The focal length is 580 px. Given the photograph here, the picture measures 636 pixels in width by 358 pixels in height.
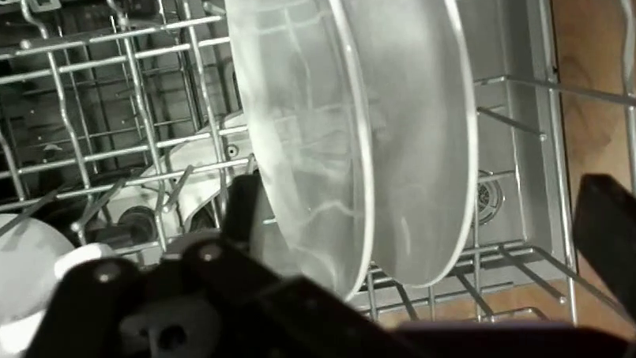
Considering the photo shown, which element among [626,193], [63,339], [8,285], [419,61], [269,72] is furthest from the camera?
[269,72]

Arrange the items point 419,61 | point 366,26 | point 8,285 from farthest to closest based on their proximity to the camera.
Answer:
point 8,285 > point 366,26 > point 419,61

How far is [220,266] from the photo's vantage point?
0.368ft

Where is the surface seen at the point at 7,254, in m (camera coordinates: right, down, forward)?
(-0.159, 0.039, 0.298)

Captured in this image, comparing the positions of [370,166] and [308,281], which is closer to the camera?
[308,281]

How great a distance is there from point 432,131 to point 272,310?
0.475ft

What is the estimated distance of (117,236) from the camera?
14.33 inches

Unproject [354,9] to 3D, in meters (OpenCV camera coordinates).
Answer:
(0.016, -0.074, 0.248)

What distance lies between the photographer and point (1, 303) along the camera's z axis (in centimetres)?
27.5

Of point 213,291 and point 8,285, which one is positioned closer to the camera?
point 213,291

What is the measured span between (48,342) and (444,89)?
0.15m

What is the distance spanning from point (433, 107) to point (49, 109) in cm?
63.8

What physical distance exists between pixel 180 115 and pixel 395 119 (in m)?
0.54

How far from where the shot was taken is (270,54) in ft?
1.04

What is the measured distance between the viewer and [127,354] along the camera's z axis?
0.11m

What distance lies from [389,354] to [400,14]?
166 mm

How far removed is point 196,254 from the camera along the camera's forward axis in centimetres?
11.5

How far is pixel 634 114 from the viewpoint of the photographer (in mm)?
261

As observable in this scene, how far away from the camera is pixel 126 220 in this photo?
0.38m

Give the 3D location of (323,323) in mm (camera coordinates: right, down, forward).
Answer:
(1, 22, 89)

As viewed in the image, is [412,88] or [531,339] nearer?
[531,339]

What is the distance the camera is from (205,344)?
118 mm

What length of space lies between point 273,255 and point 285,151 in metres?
0.09
